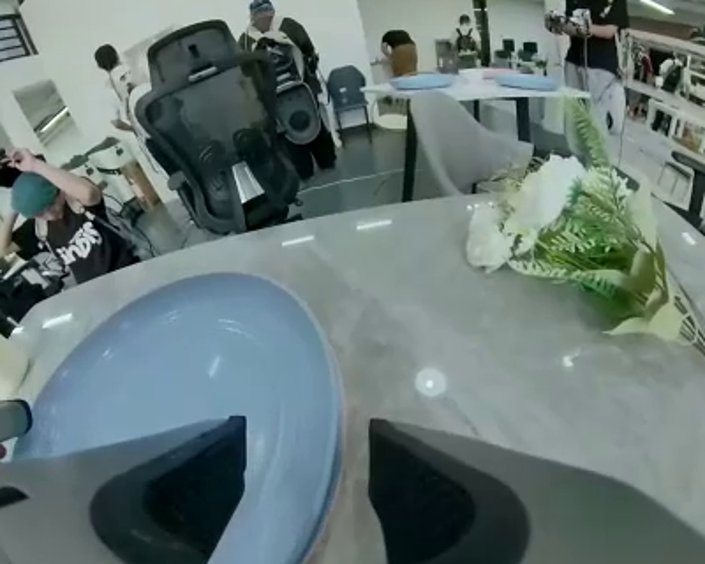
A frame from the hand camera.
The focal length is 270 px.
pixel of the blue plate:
[173, 365]
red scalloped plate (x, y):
No red scalloped plate visible.
